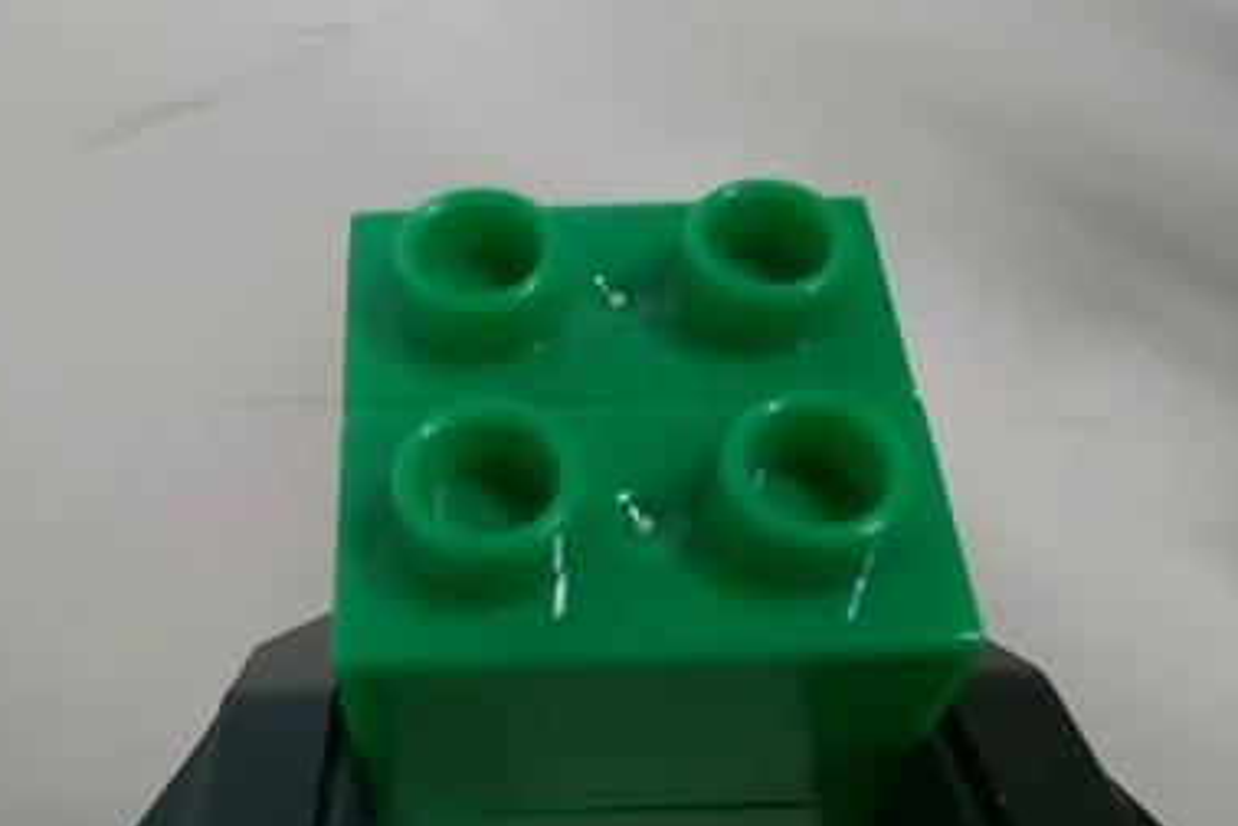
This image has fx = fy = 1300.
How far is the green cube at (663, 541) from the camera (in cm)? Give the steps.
True span ≈ 3.3 cm
Edge pixels: (338, 553), (953, 531)
Span in the image = √((953 − 338)² + (553 − 531)²) = 615 px
Distance = focal length × true span ÷ span in the image = 1300 × 3.3 ÷ 615 = 7.0 cm
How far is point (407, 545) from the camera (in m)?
0.07
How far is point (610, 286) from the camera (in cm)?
8.0
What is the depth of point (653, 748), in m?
0.07
